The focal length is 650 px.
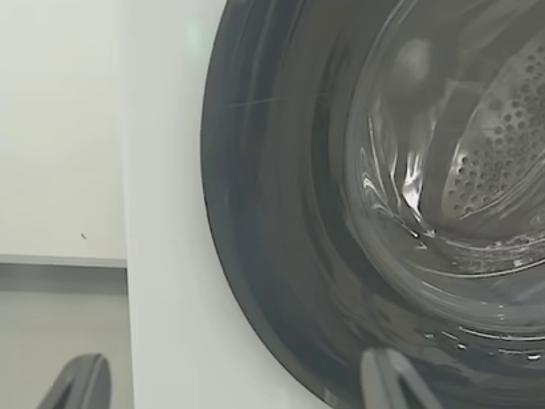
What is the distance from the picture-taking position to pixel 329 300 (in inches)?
18.67

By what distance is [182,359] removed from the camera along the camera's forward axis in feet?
1.65

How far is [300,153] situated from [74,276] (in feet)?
2.83

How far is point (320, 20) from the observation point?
1.373 ft

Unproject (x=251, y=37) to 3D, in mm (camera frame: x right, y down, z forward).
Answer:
(-13, -99, 410)

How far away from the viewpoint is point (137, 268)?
47.5 centimetres

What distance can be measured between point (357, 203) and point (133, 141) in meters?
0.17

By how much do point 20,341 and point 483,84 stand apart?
0.84 metres

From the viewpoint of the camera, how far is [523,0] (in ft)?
1.52

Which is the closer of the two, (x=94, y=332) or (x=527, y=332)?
(x=527, y=332)

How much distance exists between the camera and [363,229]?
0.49 metres

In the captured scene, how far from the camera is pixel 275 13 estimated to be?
1.339 ft

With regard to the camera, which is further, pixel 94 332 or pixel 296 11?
pixel 94 332

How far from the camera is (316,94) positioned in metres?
0.44

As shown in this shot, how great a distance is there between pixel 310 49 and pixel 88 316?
0.84m

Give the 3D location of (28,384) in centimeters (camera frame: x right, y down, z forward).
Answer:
(-36.0, 26.5, 91.1)

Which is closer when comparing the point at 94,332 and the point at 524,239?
the point at 524,239

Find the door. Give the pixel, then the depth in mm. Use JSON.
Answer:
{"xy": [277, 190], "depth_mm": 444}
